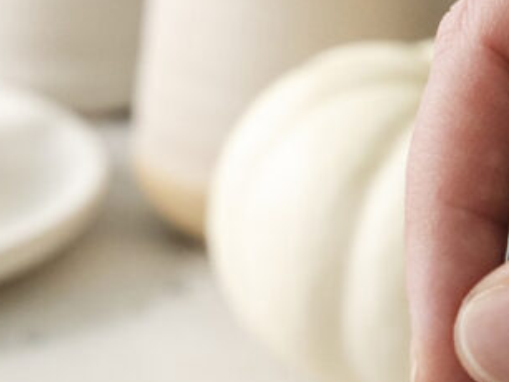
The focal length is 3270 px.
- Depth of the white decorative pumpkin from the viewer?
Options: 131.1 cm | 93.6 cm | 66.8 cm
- 66.8 cm
